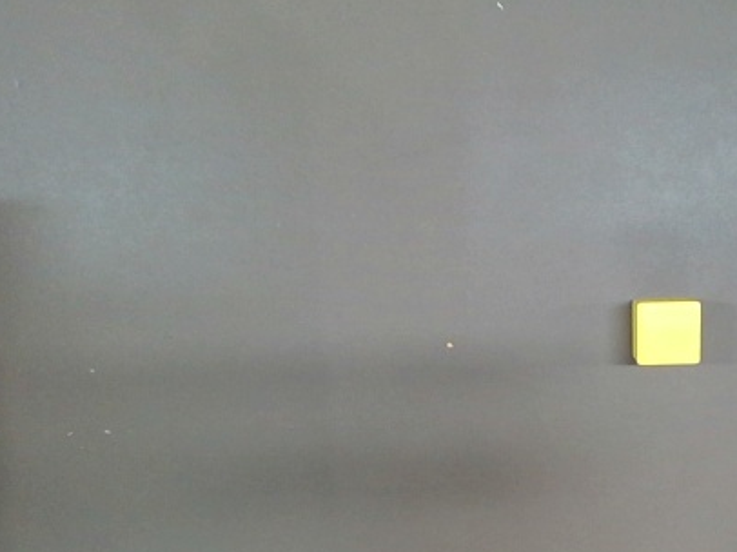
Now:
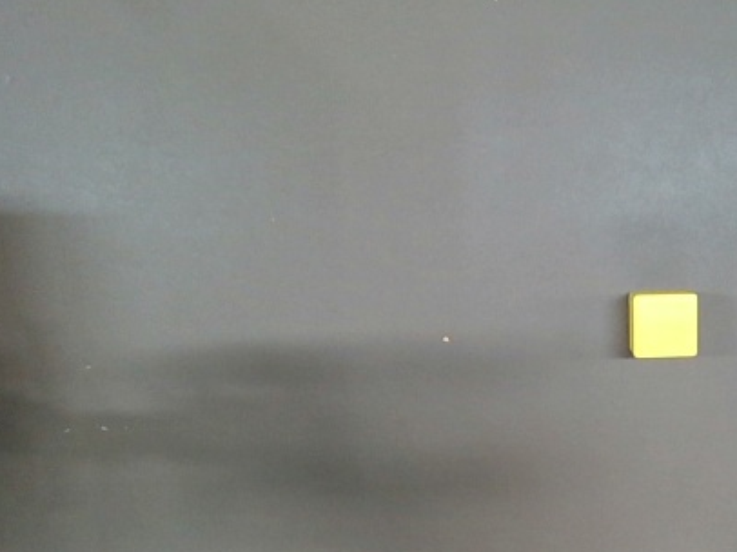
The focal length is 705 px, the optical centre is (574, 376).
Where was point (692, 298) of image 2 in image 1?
[696, 306]
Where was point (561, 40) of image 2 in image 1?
[567, 49]
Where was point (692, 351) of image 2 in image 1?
[695, 358]
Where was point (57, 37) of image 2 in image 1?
[65, 42]
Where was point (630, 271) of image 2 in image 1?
[634, 278]
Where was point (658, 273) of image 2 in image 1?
[661, 280]
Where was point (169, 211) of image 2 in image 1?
[175, 216]
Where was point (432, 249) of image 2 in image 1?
[437, 255]
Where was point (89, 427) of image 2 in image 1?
[92, 431]
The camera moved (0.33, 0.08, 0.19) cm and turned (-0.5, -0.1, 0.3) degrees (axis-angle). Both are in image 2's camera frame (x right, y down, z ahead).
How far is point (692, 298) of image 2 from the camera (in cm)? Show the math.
Match in image 1: (696, 306)
Lens distortion: small
Corrected for the turn = (696, 306) rotated by (0.5, 0.1, -0.3) degrees = (697, 299)
Shift in x = 697 - 692 = 5 px, too small to triangulate
Depth: about 54.5 cm
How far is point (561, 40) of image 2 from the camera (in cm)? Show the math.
Match in image 1: (567, 49)
Lens distortion: small
Corrected for the turn = (567, 49) rotated by (0.5, 0.1, -0.3) degrees = (566, 42)
Shift in x = 566 - 561 = 5 px, too small to triangulate
Depth: about 55.2 cm
